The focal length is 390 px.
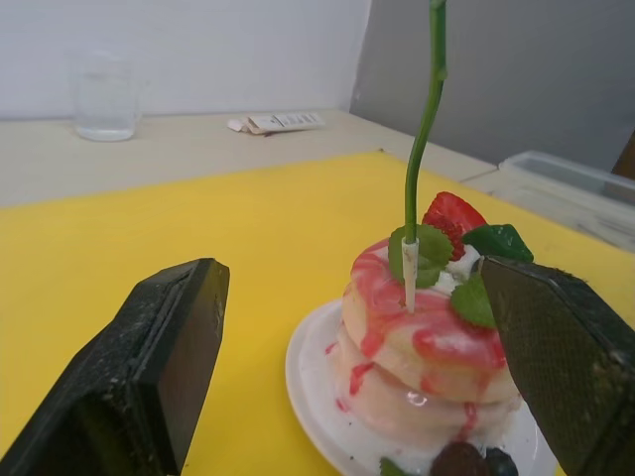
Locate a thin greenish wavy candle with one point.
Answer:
(421, 138)

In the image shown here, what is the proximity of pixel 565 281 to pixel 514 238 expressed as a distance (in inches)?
3.19

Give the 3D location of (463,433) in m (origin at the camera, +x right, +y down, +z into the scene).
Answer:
(0.054, 0.073, 0.145)

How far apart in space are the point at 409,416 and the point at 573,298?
0.099 m

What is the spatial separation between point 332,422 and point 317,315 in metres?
0.065

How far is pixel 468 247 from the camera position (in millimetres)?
151

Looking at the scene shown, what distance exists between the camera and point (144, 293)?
2.83 inches

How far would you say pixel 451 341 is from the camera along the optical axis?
0.130 metres

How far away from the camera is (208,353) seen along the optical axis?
82mm

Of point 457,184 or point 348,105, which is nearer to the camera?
point 457,184

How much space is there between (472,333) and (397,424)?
51 millimetres

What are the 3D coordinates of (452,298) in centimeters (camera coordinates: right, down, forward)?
(4.6, 2.1, 13.6)

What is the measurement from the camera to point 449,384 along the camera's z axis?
13.7cm

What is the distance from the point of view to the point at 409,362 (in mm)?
139

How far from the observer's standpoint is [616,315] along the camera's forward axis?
0.065 metres

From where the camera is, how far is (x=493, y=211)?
0.444m

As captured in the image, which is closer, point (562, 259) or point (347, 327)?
point (347, 327)
